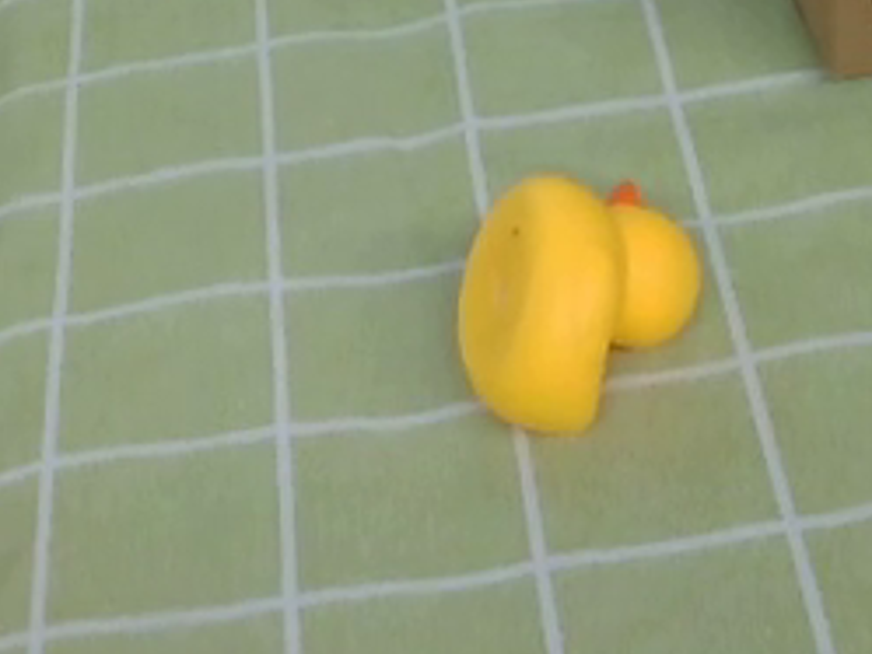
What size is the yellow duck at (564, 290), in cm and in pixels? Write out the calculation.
Actual span: about 5.1 cm
Endpoints: (474, 384), (645, 208)
Span in pixels = sqrt((645 - 474)^2 + (384 - 208)^2) = 245 px
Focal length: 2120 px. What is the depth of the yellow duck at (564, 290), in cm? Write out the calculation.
Depth = focal length * actual span / span in pixels = 2120 * 5.1 / 245 = 44.1 cm
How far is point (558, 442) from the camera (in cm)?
43.6
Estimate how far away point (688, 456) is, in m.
0.430
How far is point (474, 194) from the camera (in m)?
0.496
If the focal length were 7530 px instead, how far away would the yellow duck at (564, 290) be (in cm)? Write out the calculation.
Depth = focal length * actual span / span in pixels = 7530 * 5.1 / 245 = 156.7 cm
